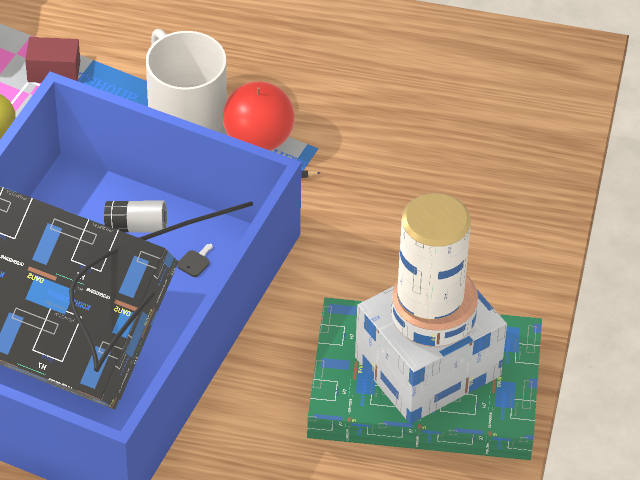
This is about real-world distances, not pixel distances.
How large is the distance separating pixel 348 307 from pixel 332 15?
0.460 metres

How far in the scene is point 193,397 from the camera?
2728mm

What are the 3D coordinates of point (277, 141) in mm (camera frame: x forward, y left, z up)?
(2933, 47, 108)

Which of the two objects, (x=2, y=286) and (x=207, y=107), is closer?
(x=2, y=286)

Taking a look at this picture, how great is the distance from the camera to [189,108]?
2932 millimetres

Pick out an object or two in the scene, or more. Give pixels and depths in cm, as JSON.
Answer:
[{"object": "box", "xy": [423, 366], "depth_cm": 262.9}]

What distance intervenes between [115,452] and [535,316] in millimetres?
506

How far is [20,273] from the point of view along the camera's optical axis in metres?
2.726

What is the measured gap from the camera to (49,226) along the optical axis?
273.2 cm

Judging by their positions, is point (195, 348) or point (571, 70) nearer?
point (195, 348)

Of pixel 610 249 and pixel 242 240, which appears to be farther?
pixel 610 249

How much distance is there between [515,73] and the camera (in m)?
3.051

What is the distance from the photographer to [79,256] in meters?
2.718

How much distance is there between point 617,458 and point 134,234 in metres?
0.903

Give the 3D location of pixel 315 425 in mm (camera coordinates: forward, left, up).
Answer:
(2704, 5, -188)

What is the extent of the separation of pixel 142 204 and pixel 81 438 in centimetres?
28.6

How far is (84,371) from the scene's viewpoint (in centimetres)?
268.8

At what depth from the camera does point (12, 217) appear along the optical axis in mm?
2742
